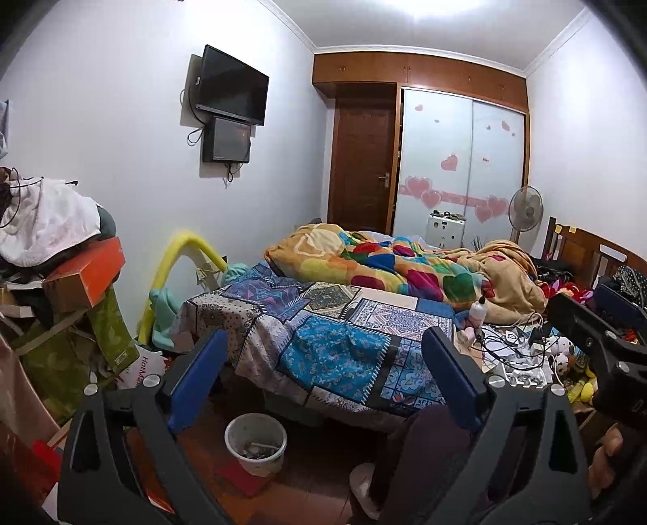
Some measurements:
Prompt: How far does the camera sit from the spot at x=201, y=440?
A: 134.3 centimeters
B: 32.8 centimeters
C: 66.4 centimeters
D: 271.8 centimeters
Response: C

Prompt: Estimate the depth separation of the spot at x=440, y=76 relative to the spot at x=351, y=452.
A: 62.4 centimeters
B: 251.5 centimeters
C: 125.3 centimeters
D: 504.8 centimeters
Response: C

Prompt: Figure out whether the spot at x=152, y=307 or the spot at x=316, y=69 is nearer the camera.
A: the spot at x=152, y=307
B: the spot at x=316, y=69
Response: A

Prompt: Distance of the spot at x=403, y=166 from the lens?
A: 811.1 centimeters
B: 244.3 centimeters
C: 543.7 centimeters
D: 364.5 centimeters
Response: B

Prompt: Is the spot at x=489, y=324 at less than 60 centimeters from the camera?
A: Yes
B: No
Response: B

